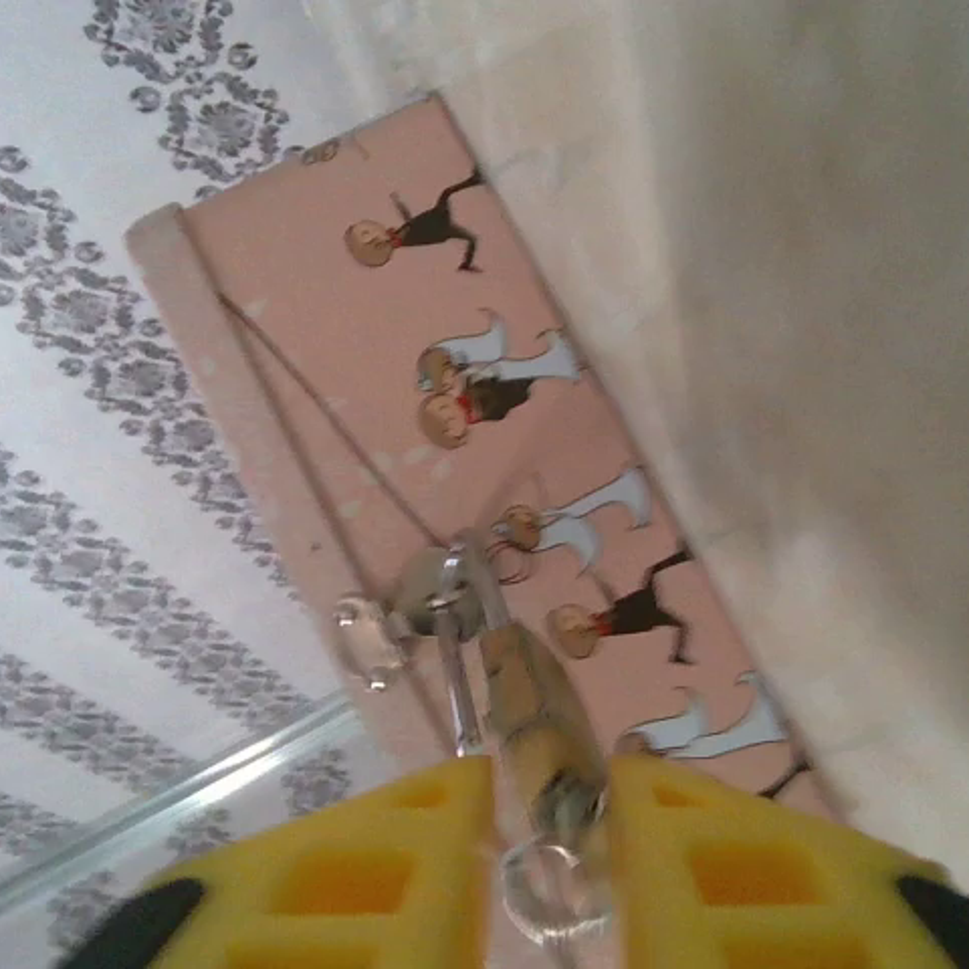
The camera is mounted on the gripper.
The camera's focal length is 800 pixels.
Give the straight-line distance between the padlock at (535, 707) and the tool tip. 2 centimetres.
